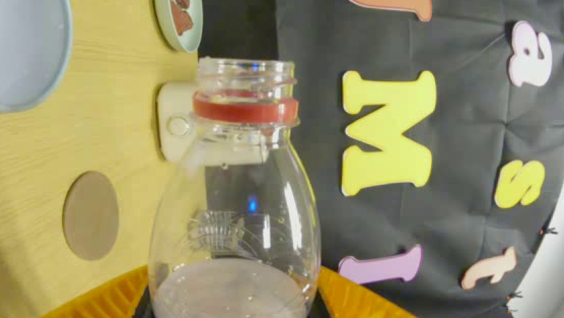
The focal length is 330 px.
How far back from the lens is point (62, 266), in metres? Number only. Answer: 0.249
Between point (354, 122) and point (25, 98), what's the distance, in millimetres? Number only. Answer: 786
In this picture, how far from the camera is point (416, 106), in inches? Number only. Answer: 33.1
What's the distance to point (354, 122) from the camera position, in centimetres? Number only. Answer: 83.0
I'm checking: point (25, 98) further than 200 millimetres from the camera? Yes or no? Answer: No
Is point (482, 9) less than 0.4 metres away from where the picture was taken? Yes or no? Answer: No
